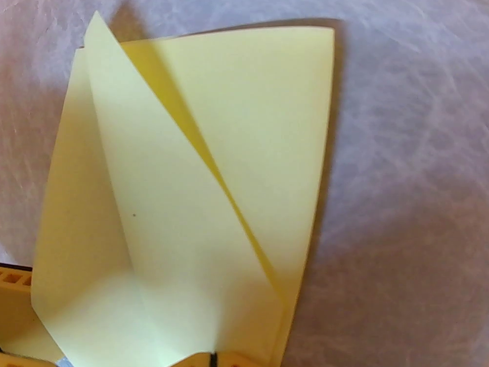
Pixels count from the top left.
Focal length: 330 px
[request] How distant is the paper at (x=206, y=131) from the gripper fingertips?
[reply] Close to 6.5 cm.
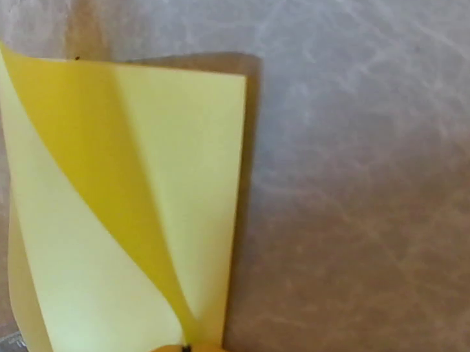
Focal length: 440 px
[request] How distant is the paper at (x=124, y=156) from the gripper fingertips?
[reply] Close to 4.7 cm.
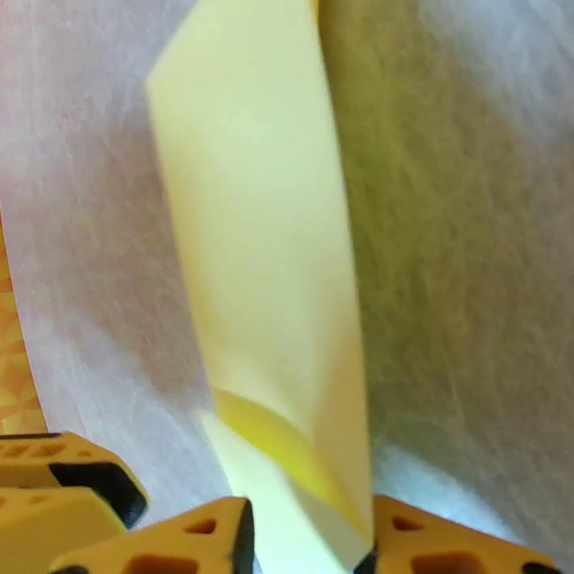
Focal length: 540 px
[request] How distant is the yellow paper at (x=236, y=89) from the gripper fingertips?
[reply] Close to 8.6 cm.
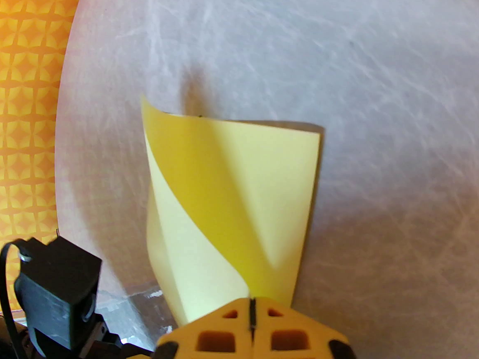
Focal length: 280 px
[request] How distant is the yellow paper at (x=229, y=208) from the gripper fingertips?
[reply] Close to 3.5 cm.
